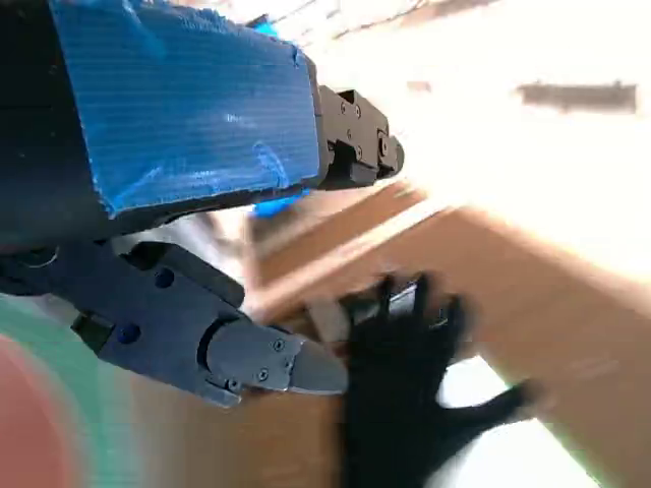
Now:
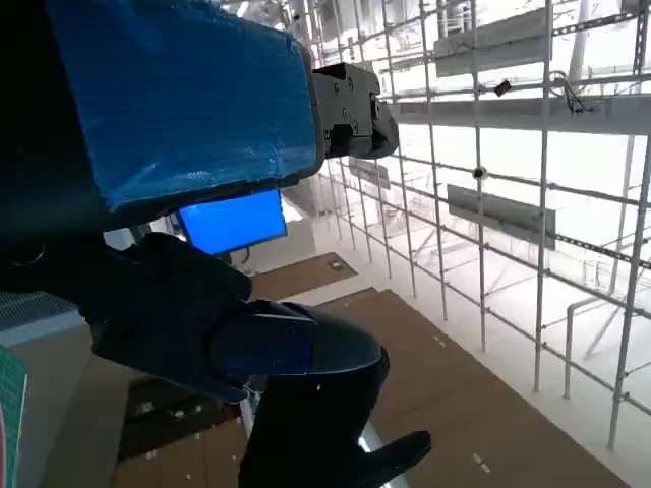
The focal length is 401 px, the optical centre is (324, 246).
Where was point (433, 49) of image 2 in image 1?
out of view
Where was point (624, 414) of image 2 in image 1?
out of view
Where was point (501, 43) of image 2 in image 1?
out of view
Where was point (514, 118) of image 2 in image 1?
out of view
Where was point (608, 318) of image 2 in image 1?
out of view
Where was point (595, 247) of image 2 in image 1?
out of view
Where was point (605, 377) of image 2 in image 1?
out of view
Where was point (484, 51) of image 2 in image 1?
out of view
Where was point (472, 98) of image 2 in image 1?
out of view
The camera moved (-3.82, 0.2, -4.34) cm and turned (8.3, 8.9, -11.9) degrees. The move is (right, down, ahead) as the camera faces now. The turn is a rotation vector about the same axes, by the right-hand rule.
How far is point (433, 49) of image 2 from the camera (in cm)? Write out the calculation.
Match in image 1: out of view, so can't triangulate
Estimated depth ≈ 287.2 cm
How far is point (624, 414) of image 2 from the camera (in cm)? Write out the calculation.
Match in image 1: out of view, so can't triangulate
Estimated depth ≈ 224.3 cm
